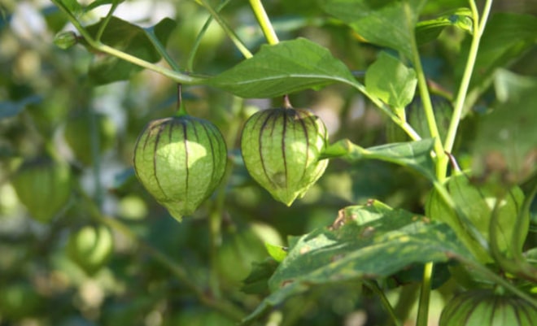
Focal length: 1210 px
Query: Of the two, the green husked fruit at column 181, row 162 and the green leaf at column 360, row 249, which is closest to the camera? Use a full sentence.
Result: Between the green husked fruit at column 181, row 162 and the green leaf at column 360, row 249, the one more in the foreground is the green leaf.
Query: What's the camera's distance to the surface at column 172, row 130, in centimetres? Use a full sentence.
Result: The surface at column 172, row 130 sits 47.9 cm from the camera.
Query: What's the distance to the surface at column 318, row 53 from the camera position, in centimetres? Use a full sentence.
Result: The estimated depth of the surface at column 318, row 53 from the camera is 43.6 cm.
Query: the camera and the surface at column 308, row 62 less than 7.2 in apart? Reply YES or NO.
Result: NO.
